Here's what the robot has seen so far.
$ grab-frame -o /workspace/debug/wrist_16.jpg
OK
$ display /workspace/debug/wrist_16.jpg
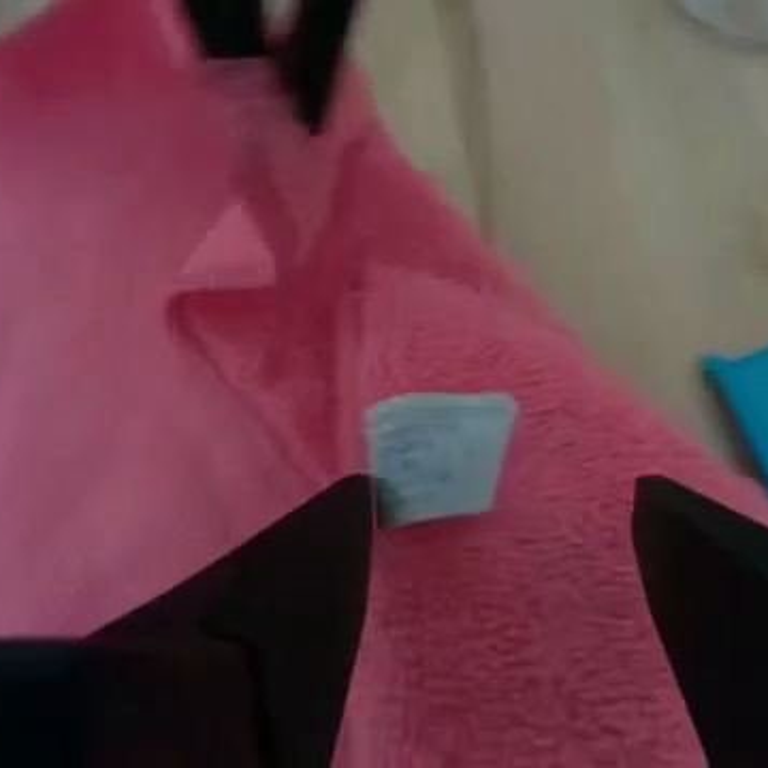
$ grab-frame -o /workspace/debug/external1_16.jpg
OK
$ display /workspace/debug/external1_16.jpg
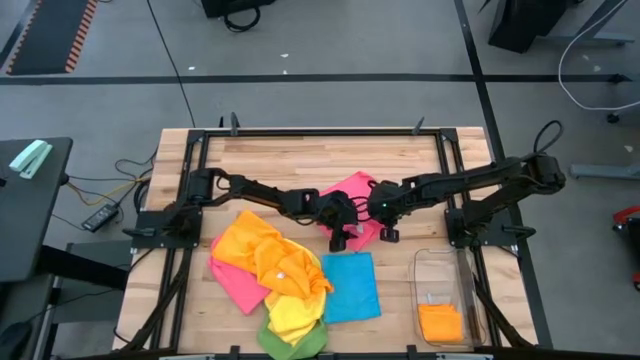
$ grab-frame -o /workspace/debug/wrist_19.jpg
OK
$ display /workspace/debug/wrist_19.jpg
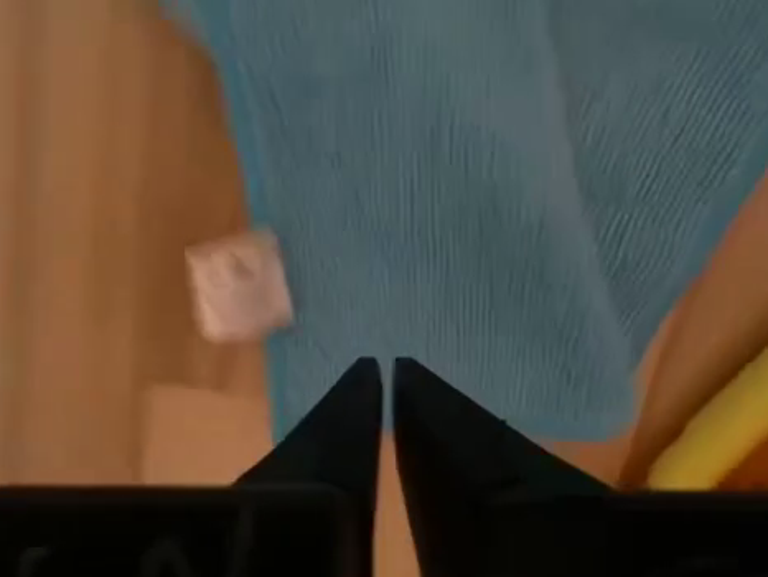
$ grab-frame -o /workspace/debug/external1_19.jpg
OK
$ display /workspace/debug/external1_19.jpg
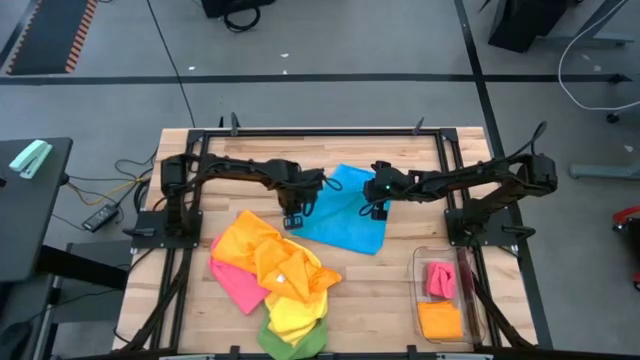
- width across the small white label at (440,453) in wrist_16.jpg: 0.024 m
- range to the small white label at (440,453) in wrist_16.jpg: 0.118 m
